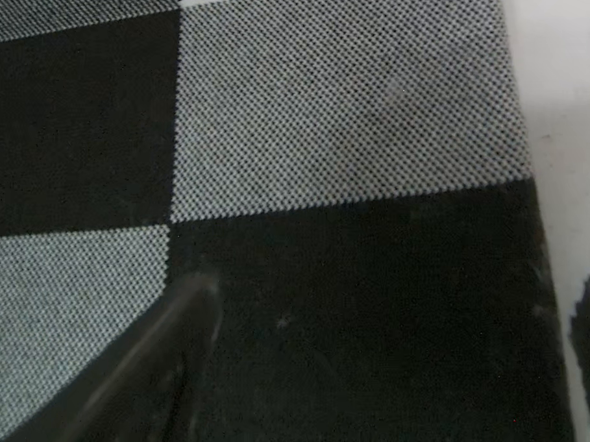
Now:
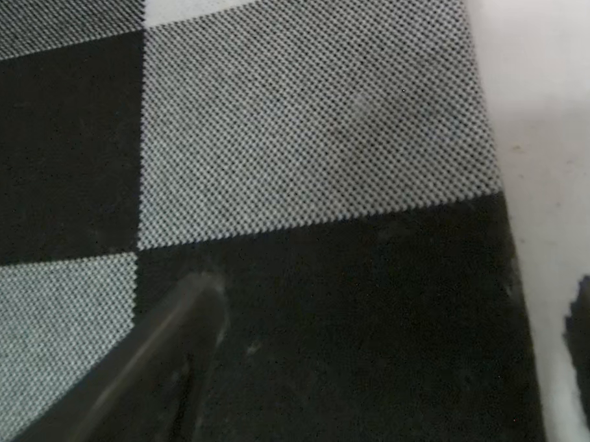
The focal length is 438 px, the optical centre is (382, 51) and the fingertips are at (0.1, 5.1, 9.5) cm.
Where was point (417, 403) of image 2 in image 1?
[445, 381]
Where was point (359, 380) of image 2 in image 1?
[388, 356]
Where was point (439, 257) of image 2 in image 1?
[470, 239]
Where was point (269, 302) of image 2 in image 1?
[300, 277]
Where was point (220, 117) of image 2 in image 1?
[254, 97]
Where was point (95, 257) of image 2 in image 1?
[128, 229]
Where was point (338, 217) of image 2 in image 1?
[370, 197]
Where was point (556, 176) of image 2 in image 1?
[585, 166]
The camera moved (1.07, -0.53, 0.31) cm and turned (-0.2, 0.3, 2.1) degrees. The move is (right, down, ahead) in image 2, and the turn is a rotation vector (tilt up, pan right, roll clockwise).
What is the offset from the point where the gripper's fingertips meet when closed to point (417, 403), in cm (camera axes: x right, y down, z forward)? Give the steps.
Match in image 1: (445, 381)
Lens distortion: small
Without the rotation = (445, 381) rotated by (0.2, -0.3, -2.1) degrees = (454, 376)
Parallax in x = 454 - 417 = 37 px
Pixels from centre = 454 - 382 = 72 px
Depth = (focal length * move right - pixels from centre * move ahead) / parallax = (438 * 1.07 - 72 * 0.31) / 37 = (468.66 - 22.32) / 37 = 446.34 / 37 = 12.1 cm
Right of the camera ~ 1.0 cm
Down from the camera ~ 9.1 cm
Offset = (right, down, depth) - fingertips = (1.0, 9.1, 12.1) - (0.1, 5.1, 9.5) = (0.9, 4.0, 2.6) cm
Between the fingers? no
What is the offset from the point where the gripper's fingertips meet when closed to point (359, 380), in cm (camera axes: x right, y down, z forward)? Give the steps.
Match in image 1: (388, 356)
Lens distortion: small
Without the rotation = (388, 356) rotated by (0.2, -0.3, -2.1) degrees = (397, 353)
Parallax in x = 397 - 359 = 38 px
Pixels from centre = 397 - 382 = 15 px
Depth = (focal length * move right - pixels from centre * move ahead) / parallax = (438 * 1.07 - 15 * 0.31) / 38 = (468.66 - 4.65) / 38 = 464.01 / 38 = 12.2 cm
Right of the camera ~ -0.6 cm
Down from the camera ~ 8.6 cm
Offset = (right, down, depth) - fingertips = (-0.6, 8.6, 12.2) - (0.1, 5.1, 9.5) = (-0.7, 3.5, 2.7) cm
Between the fingers? no
